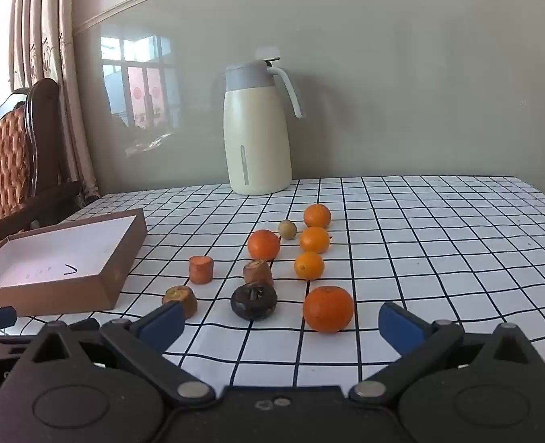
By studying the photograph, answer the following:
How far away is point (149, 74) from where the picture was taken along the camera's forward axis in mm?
684

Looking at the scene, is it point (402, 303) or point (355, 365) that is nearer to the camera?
point (355, 365)

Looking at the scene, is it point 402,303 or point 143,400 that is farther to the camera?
point 402,303

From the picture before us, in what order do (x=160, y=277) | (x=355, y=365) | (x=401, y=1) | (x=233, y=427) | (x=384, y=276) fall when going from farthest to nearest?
(x=401, y=1) → (x=160, y=277) → (x=384, y=276) → (x=355, y=365) → (x=233, y=427)

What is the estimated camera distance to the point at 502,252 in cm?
30.0

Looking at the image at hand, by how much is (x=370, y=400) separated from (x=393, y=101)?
27.21 inches

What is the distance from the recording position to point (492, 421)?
0.035m

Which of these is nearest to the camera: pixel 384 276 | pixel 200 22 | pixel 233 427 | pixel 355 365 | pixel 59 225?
pixel 233 427

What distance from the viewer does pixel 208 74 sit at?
2.174 feet

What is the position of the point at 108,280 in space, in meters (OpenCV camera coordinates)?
(-0.184, 0.064, 0.296)

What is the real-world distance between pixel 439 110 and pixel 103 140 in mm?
914

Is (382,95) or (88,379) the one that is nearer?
(88,379)

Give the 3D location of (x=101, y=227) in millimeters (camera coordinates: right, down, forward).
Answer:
(-296, 8, 461)

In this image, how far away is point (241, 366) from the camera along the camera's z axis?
8.42 inches

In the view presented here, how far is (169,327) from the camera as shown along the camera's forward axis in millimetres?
107

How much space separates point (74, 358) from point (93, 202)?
82.1cm

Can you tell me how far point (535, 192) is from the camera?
1.551ft

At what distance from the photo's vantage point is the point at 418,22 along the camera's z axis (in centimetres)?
52.3

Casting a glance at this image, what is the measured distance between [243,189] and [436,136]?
0.468 m

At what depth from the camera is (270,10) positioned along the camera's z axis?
57.9 centimetres

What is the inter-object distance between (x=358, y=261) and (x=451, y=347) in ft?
0.906

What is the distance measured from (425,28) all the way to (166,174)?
0.761 m

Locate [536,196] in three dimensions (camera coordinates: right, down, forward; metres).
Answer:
(0.559, -0.061, 0.453)
